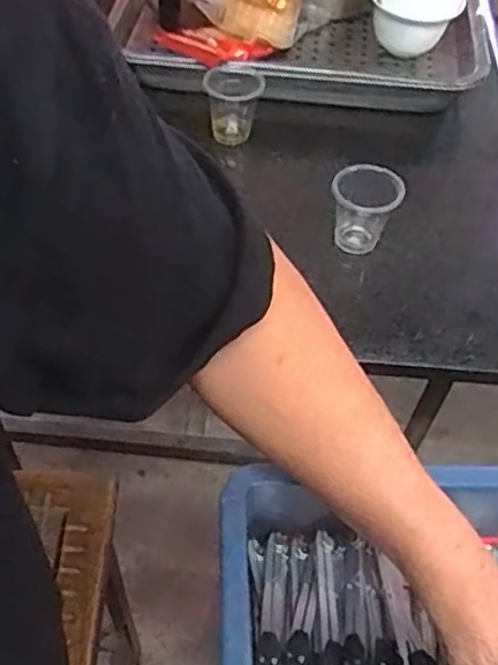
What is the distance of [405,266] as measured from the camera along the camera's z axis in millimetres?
553

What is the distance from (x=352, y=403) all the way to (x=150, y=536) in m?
0.676

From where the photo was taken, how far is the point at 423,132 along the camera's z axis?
68.0cm

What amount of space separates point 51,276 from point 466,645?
0.254m

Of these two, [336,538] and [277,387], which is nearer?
[277,387]

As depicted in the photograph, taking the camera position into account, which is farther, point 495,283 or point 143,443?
point 143,443

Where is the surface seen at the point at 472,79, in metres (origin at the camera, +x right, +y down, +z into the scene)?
(0.190, -0.214, 0.640)

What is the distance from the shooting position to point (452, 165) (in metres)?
0.652

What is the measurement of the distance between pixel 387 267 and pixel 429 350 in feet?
0.284

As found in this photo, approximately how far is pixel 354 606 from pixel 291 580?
4.2cm

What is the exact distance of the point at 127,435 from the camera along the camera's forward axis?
890 millimetres

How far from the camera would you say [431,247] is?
0.563 metres

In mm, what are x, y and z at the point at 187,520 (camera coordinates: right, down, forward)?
(-86, 262, 931)

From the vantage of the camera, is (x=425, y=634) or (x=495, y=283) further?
(x=495, y=283)

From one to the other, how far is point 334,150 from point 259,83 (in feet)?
0.334

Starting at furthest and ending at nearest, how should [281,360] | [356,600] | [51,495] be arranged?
[51,495] → [356,600] → [281,360]

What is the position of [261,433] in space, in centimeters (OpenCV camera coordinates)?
(0.5, 4.9, 32.5)

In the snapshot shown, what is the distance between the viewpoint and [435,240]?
56.8cm

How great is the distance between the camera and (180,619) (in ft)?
2.762

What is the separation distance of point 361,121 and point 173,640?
0.632 m

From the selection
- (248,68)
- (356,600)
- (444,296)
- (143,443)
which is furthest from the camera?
(143,443)

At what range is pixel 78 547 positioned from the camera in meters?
0.445

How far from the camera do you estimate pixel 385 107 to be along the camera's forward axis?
2.216 ft
